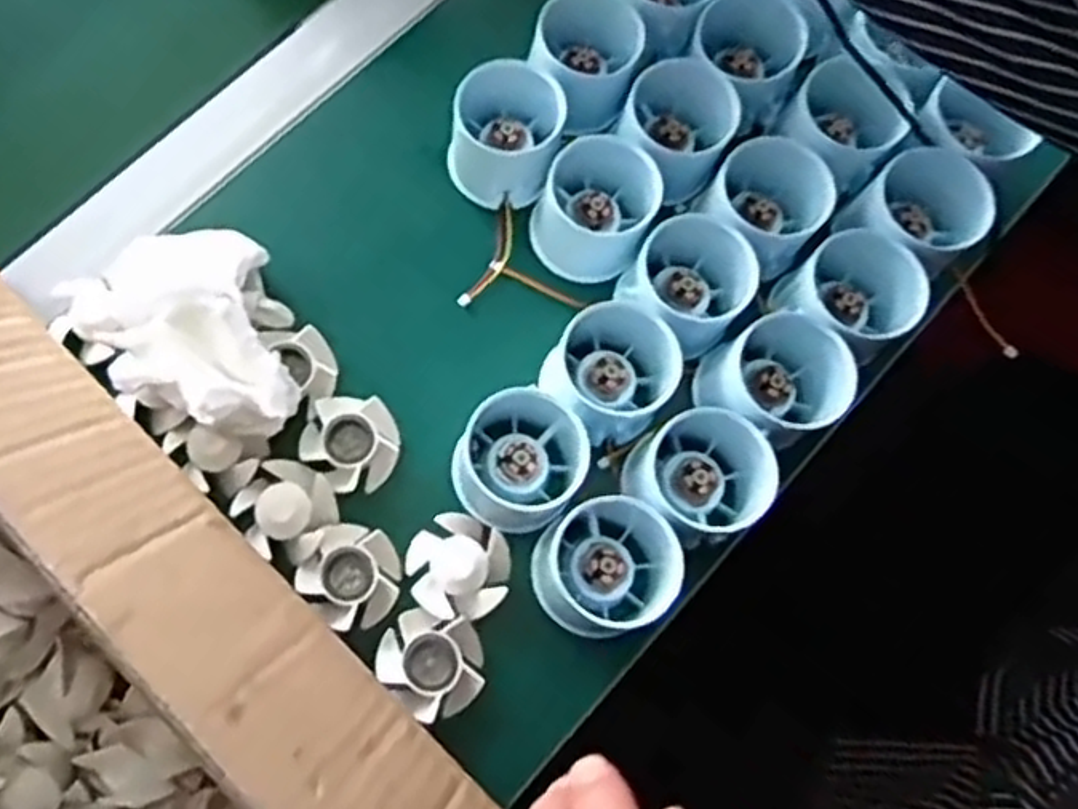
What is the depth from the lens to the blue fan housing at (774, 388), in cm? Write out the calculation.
Edges: (718, 346), (844, 414)
Real size parallel to the image plane ≈ 6.3 cm
Size in pixels = √((844 - 718)² + (414 - 346)²) = 143 px
Focal length ≈ 980 px
Distance from the camera = focal length · real size / size in pixels = 980 · 6.3 / 143 = 43.2 cm
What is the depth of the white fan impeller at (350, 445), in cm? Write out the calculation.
Edges: (298, 445), (401, 445)
Real size parallel to the image plane ≈ 4.6 cm
Size in pixels = 401 - 298 = 103 px
Distance from the camera = focal length · real size / size in pixels = 980 · 4.6 / 103 = 43.8 cm
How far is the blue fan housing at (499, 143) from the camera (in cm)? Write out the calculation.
Edges: (513, 58), (513, 209)
Real size parallel to the image plane ≈ 7.4 cm
Size in pixels = 209 - 58 = 151 px
Distance from the camera = focal length · real size / size in pixels = 980 · 7.4 / 151 = 48.0 cm
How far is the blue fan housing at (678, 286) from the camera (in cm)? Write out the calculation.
Edges: (736, 230), (658, 317)
Real size parallel to the image plane ≈ 5.3 cm
Size in pixels = √((736 - 658)² + (317 - 230)²) = 117 px
Distance from the camera = focal length · real size / size in pixels = 980 · 5.3 / 117 = 44.4 cm
